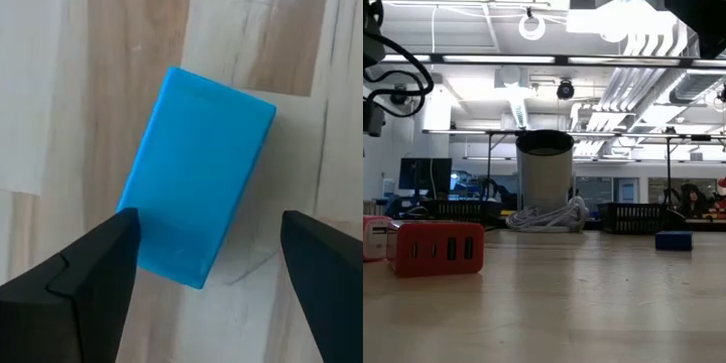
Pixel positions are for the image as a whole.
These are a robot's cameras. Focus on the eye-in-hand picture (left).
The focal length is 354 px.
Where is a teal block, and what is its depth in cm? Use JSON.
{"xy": [197, 177], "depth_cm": 10.1}
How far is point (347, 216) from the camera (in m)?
0.116
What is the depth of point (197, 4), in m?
0.113
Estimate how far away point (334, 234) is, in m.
0.087
